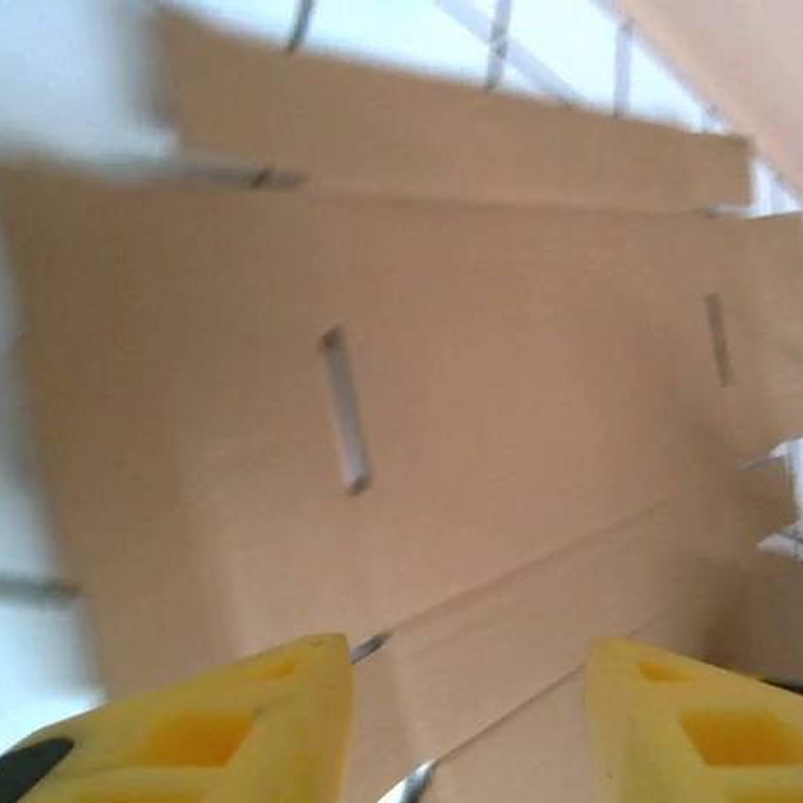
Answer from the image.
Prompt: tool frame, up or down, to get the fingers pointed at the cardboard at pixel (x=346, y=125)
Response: up

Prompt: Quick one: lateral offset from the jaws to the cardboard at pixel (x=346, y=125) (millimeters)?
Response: 48 millimeters left

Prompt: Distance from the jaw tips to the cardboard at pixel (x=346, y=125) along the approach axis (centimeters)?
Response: 23.2 centimeters

